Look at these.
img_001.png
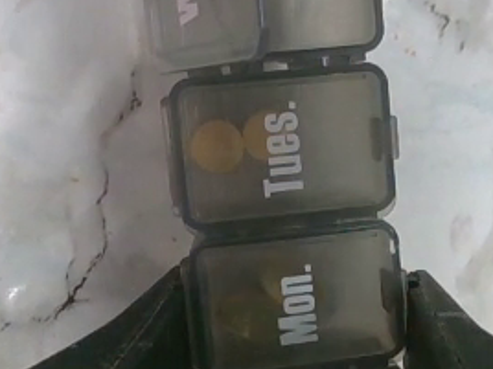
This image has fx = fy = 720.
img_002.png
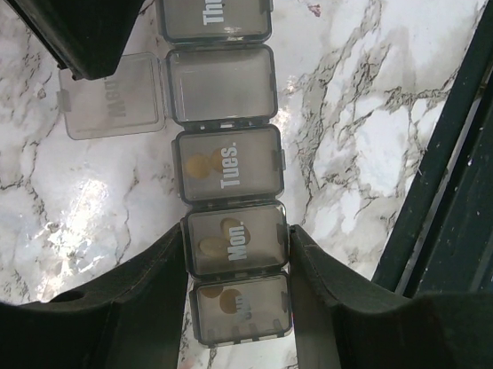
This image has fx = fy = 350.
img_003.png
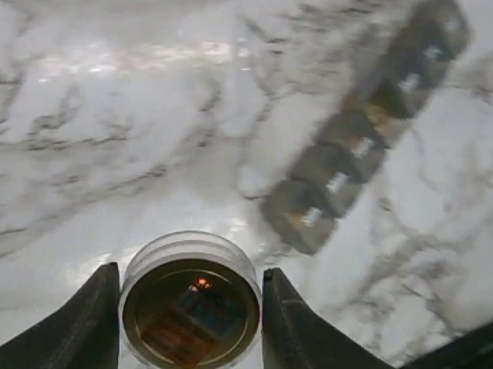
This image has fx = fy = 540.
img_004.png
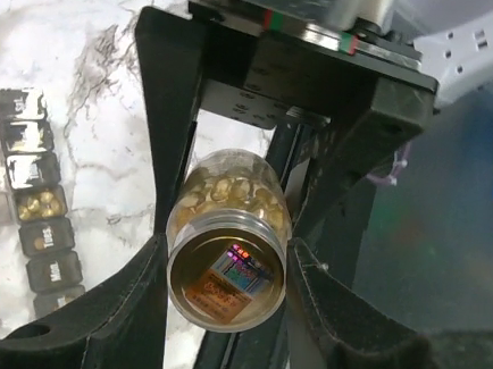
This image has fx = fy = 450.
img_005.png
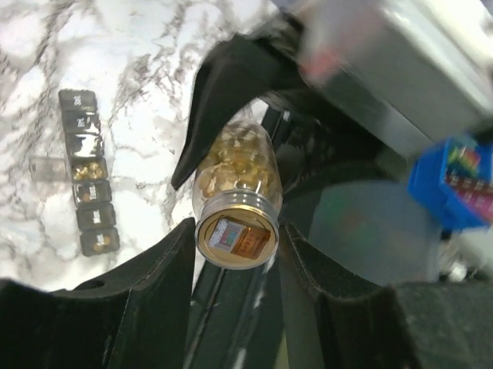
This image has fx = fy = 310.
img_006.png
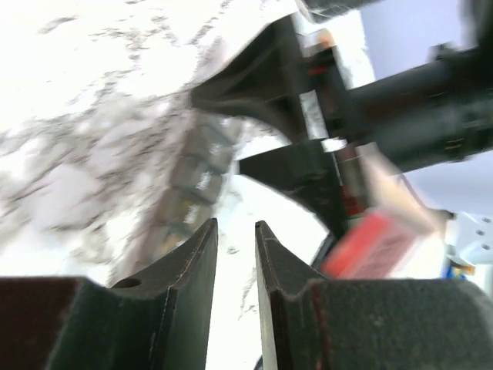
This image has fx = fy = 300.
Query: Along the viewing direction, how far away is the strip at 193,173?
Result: About 23cm from the camera.
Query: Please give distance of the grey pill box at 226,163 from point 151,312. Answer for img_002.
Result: About 6cm.
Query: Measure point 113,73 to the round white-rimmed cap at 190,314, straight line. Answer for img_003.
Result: Straight line: 16cm.
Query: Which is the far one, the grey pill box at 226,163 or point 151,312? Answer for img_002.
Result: The grey pill box at 226,163 is farther.
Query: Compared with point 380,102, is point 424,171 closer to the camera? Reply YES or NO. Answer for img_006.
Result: NO.
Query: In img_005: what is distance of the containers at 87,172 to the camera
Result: 36cm from the camera.
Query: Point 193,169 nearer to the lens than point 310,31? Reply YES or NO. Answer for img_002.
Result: YES.
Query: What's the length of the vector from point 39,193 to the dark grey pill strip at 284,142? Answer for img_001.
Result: I'd say 6cm.
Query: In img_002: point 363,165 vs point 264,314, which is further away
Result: My answer is point 363,165.
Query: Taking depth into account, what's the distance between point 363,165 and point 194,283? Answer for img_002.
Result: Estimated: 13cm.
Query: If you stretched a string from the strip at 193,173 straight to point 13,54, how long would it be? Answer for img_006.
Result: The distance is about 13cm.
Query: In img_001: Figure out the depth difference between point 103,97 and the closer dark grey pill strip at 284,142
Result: Looks like 3cm.
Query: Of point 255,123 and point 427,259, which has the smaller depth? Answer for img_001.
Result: It looks like point 255,123 is nearer.
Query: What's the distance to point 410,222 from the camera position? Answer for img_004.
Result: 60cm from the camera.
